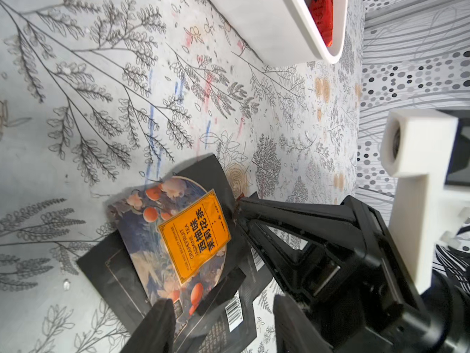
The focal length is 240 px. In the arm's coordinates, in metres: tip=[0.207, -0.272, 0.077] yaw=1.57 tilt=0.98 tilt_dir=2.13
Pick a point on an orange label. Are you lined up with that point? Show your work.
Orange label: at (192, 238)
Going straight down, the gripper lands at: (139, 270)
Error right in the image: about 0.033 m
Error up in the image: about 0.011 m
Image right, in the arm's axes = (cos(yaw), sin(yaw)) = (cos(1.57), sin(1.57)) = (0.001, 1.000)
Image up, in the arm's axes = (-sin(yaw), cos(yaw)) = (-1.000, 0.001)
Move = error right * image right + error up * image up = 0.033 * (0.001, 1.000) + 0.011 * (-1.000, 0.001) = (-0.011, 0.033) m
Goal = tip + move = (0.207, -0.272) + (-0.011, 0.033) = (0.196, -0.239) m
Length of the move = sqrt((-0.011)^2 + 0.033^2) = 0.035 m
Lined up (within 0.02 m)? 0.035 >= 0.02, so no
